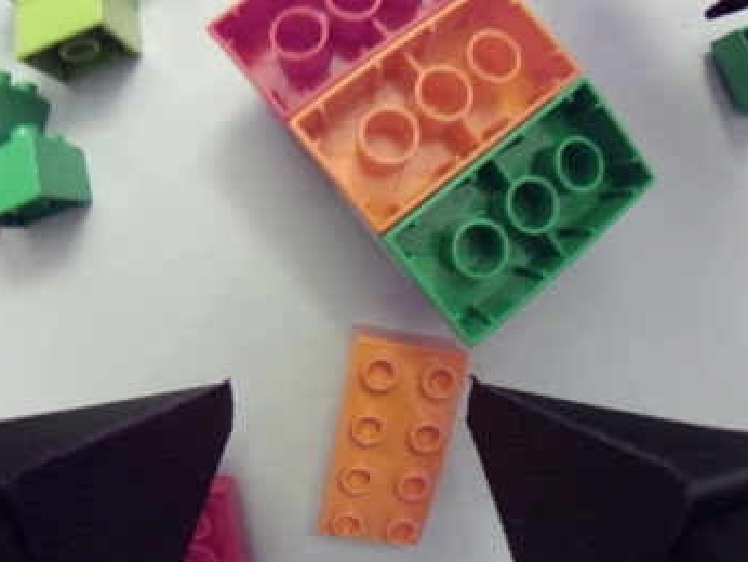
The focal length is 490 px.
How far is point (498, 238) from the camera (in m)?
0.10
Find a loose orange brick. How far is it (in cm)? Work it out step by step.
Pixel: (392, 433)
Edges: (336, 428), (445, 450)
Apparent size = sqrt((445 - 336)**2 + (450 - 428)**2) = 111 px
Actual size ~ 3.0 cm
Depth = focal length * actual size / apparent size = 490 * 3.0 / 111 = 13.2 cm
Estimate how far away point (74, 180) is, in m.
0.13
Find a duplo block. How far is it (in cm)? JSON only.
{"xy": [435, 119], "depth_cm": 10.1}
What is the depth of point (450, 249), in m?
0.10
